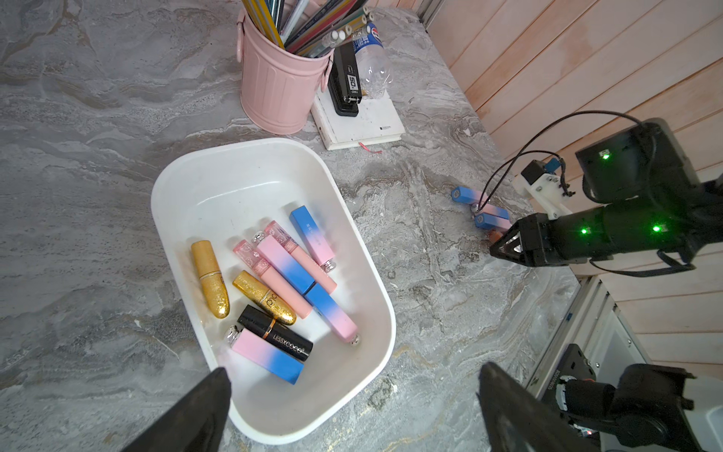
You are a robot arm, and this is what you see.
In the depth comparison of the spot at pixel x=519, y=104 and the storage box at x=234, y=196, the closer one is the storage box at x=234, y=196.
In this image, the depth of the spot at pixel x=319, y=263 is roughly 0.295 m.
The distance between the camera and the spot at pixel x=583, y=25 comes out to 0.464 m.
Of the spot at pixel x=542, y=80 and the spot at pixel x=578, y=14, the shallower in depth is the spot at pixel x=578, y=14.
